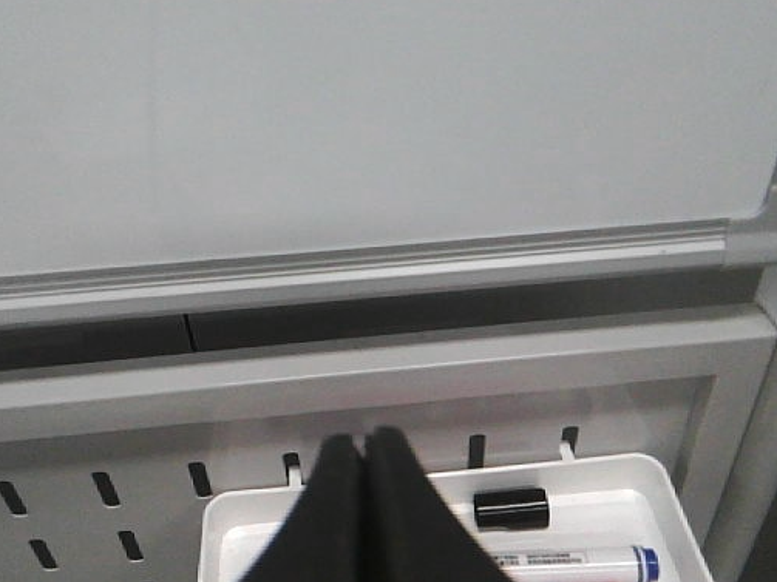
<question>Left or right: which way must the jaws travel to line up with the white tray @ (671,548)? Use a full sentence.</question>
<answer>With respect to the fingers, the white tray @ (671,548) is located on the right.</answer>
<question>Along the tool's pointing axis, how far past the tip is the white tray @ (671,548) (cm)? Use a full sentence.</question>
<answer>Moving straight along its axis, the tool tip reaches the level of the white tray @ (671,548) after 18.6 cm.</answer>
